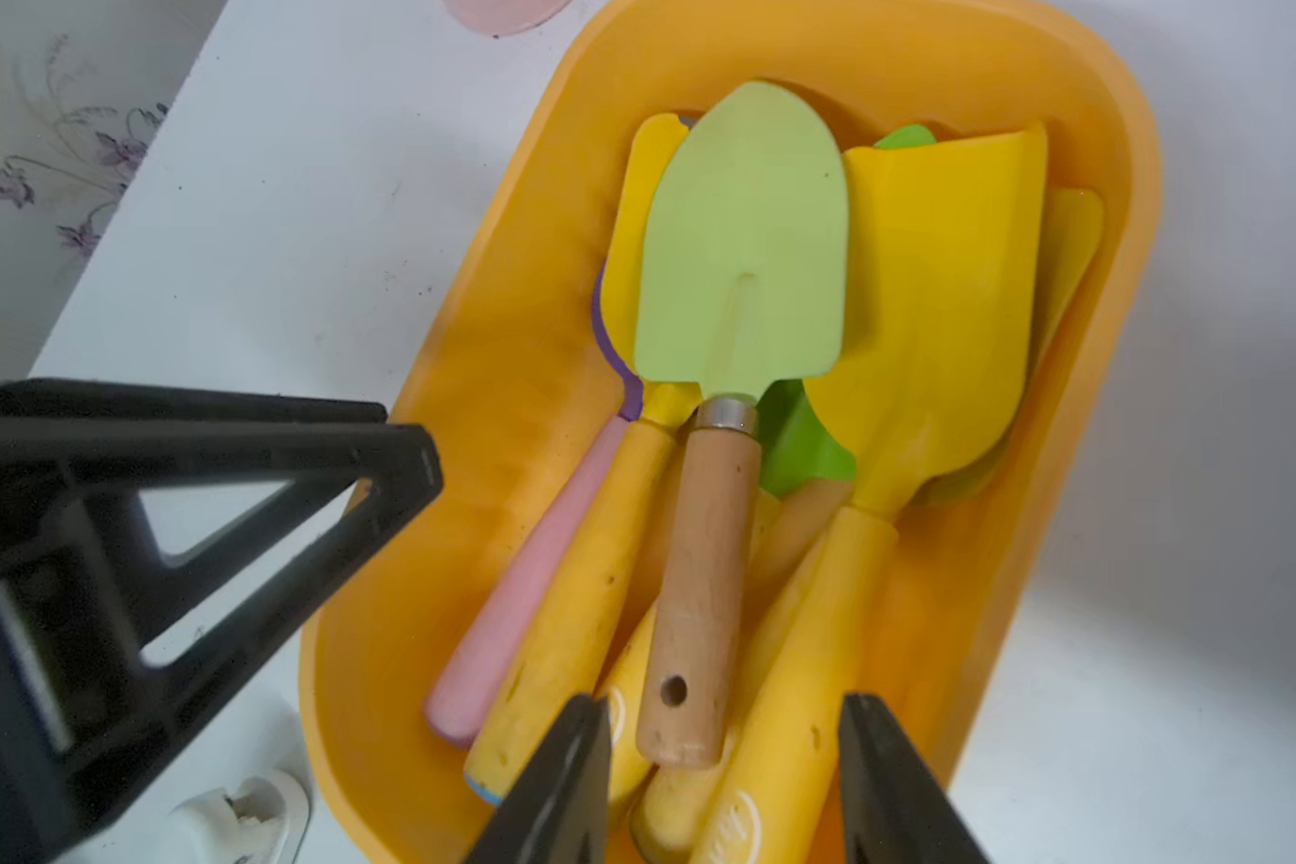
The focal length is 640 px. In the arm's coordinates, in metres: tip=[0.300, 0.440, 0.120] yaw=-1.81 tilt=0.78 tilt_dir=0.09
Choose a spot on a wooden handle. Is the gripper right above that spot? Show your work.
Wooden handle: at (701, 585)
Spot straight below the gripper: (795, 660)
Error right in the picture ≈ -0.022 m
Error up in the picture ≈ 0.016 m
Picture right, in the arm's axes = (cos(yaw), sin(yaw)) = (cos(-1.81), sin(-1.81)) = (-0.237, -0.972)
Picture up, in the arm's axes = (-sin(yaw), cos(yaw)) = (0.972, -0.237)
Move = error right × picture right + error up × picture up = -0.022 × (-0.237, -0.972) + 0.016 × (0.972, -0.237) = (0.021, 0.018) m
New position = tip + move = (0.300, 0.440) + (0.021, 0.018) = (0.321, 0.458) m
Length of the move = √(0.021² + 0.018²) = 0.028 m
Lined up (within 0.02 m)? 0.028 ≥ 0.02, so no
